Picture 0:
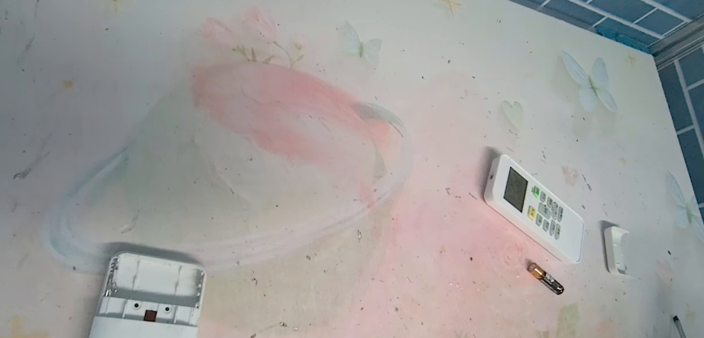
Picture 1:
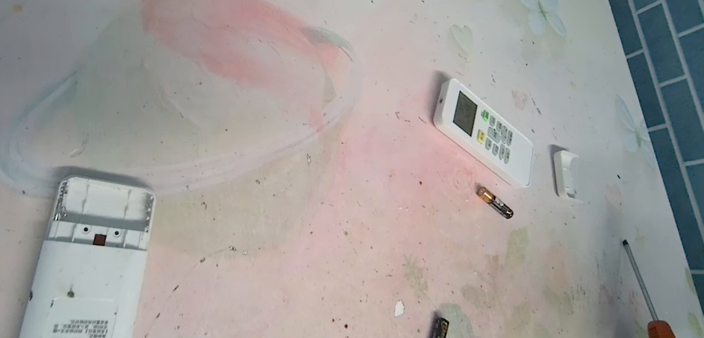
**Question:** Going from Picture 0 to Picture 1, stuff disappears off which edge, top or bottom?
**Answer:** Top.

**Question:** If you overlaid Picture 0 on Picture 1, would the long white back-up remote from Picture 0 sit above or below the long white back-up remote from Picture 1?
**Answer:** Below.

